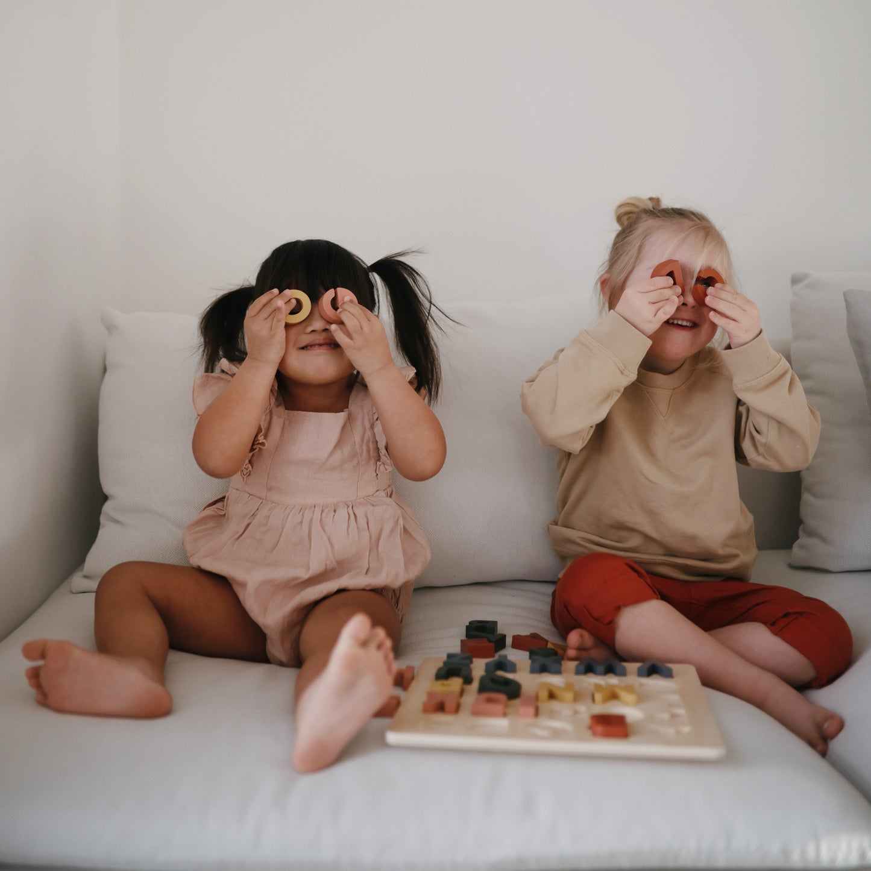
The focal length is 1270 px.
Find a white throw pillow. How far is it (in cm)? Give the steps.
Position in the image: (450, 507)
Endpoints: (102, 450), (550, 450)
Size in the image = 550 - 102 = 448 px
True size ~ 61.4 cm
Distance from the camera = focal length * true size / size in the image = 1270 * 61.4 / 448 = 174.1 cm
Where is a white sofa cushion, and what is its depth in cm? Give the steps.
Position in the image: (146, 442)
Endpoints: (138, 557), (156, 313)
Size in the image = sqrt((156 - 138)**2 + (557 - 313)**2) = 245 px
True size ~ 32.8 cm
Distance from the camera = focal length * true size / size in the image = 1270 * 32.8 / 245 = 170.0 cm
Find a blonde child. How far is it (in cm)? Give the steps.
Position in the image: (679, 477)
Endpoints: (622, 202), (818, 751)
Size in the image = sqrt((818 - 622)**2 + (751 - 202)**2) = 583 px
True size ~ 75.7 cm
Distance from the camera = focal length * true size / size in the image = 1270 * 75.7 / 583 = 164.9 cm
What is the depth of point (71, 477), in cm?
175.9
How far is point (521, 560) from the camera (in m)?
1.739
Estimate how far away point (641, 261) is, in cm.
168.4
